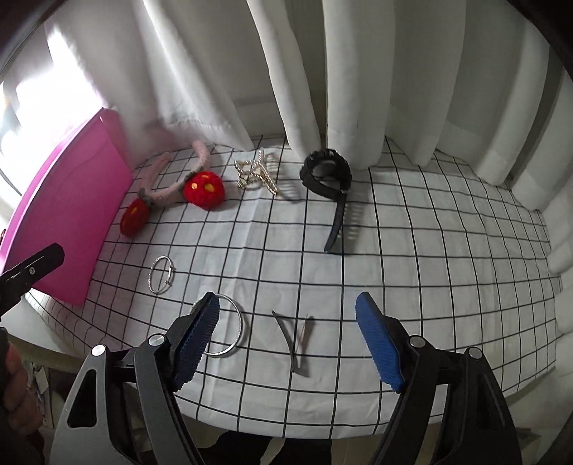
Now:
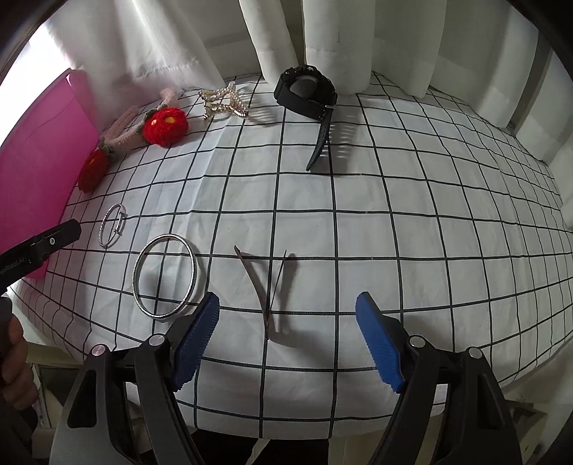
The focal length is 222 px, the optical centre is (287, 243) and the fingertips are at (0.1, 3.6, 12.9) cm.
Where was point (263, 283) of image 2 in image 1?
[290, 335]
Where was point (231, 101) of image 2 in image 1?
[262, 175]
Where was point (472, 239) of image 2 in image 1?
[447, 303]
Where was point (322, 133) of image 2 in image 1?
[338, 217]
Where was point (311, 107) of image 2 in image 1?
[330, 191]
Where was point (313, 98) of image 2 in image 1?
[332, 175]
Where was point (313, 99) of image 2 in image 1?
[332, 177]
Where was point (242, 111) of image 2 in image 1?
[272, 187]
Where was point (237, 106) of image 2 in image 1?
[267, 179]
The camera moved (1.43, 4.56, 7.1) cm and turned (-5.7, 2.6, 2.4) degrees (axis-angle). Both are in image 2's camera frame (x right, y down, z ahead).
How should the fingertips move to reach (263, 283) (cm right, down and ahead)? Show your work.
Same point in image 1: (290, 335)
Lens distortion: too large to triangulate
Estimated depth: about 15.4 cm
Right of the camera = (x - centre x) * depth / focal length = (263 - 287) * 15.4 / 222 = -1.7 cm
Down from the camera = (y - centre y) * depth / focal length = (283 - 243) * 15.4 / 222 = 2.8 cm
From the fingertips = (right, down, depth) - fingertips = (-1.7, 2.8, 15.4) - (0.1, 3.6, 12.9) = (-1.8, -0.8, 2.5) cm
Between the fingers? no
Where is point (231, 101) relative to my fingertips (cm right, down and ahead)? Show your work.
Same point in image 1: (262, 175)
Lens distortion: too large to triangulate
Estimated depth: about 22.8 cm
Right of the camera: about -7.0 cm
Down from the camera: about -17.7 cm
From the fingertips = (right, down, depth) - fingertips = (-7.0, -17.7, 22.8) - (0.1, 3.6, 12.9) = (-7.1, -21.3, 9.9) cm
Between the fingers? no
